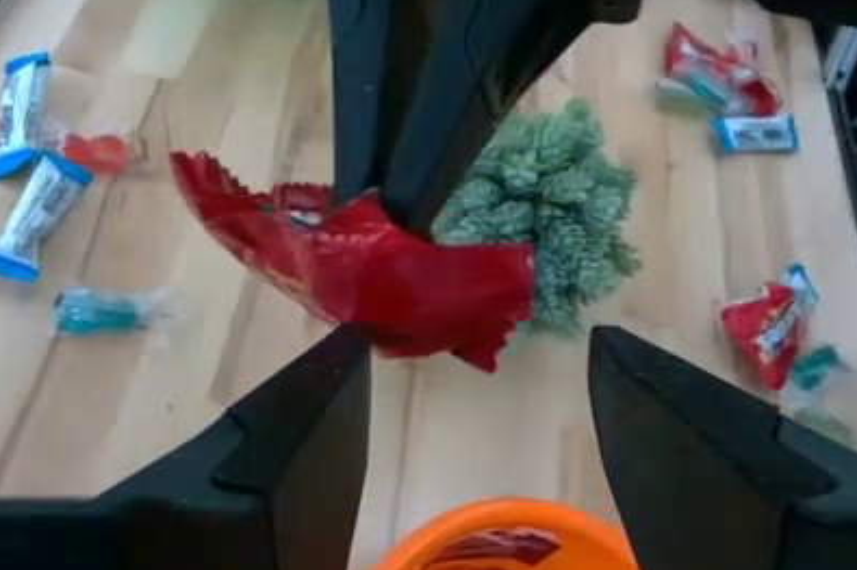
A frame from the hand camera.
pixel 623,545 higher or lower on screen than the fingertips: Lower
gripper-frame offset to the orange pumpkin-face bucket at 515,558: Right 34 mm, down 197 mm and forward 157 mm
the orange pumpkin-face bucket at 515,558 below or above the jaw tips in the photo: Below
